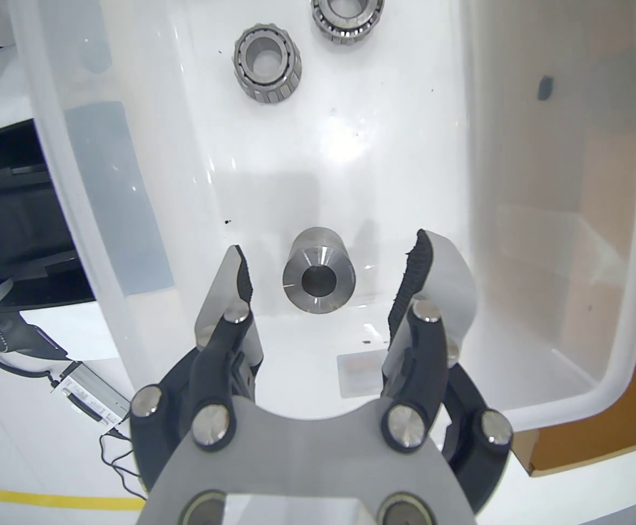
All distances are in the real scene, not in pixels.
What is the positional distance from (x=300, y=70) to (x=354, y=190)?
76 mm

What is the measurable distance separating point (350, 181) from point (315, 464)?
14.6 cm

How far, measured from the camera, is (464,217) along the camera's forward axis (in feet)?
0.554

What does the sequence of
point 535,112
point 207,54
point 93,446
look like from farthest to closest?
point 93,446 > point 207,54 > point 535,112

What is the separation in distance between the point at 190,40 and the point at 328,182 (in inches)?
4.55

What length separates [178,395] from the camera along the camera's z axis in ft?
0.244

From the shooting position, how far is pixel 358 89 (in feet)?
0.478

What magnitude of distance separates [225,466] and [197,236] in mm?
152

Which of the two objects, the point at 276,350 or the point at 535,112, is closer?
the point at 535,112

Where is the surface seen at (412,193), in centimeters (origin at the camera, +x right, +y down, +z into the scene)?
(6.1, -4.5, 16.5)

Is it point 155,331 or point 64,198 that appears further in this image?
point 155,331

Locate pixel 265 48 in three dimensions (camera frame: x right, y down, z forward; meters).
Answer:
(-0.029, -0.116, 0.131)

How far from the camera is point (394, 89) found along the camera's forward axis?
0.476 ft

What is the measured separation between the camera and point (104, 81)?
147 mm

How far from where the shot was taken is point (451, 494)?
0.162 ft

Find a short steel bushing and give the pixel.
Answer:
(320,272)

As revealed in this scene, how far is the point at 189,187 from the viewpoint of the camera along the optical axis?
0.168 metres

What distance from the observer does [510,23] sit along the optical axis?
0.107 meters
